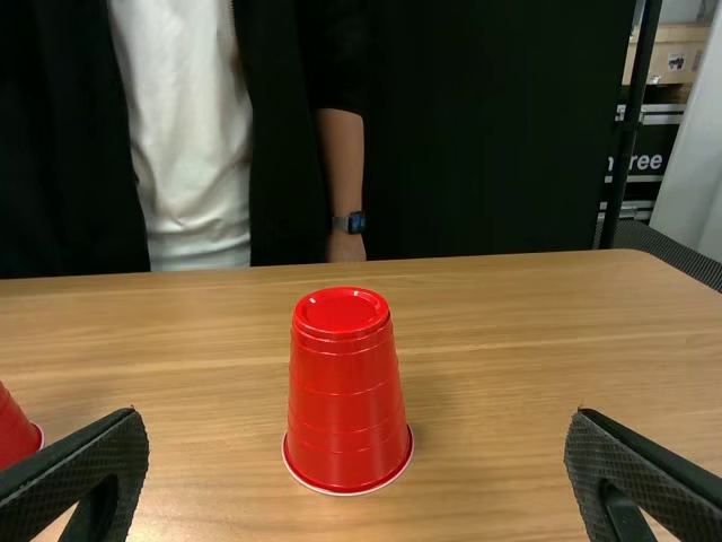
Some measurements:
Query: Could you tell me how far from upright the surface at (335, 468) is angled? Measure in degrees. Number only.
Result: 3
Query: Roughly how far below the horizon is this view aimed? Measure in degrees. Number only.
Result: 24
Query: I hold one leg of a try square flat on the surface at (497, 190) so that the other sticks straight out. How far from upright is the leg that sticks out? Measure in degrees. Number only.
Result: 89
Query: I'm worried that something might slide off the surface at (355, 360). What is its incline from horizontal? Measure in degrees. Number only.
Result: 82
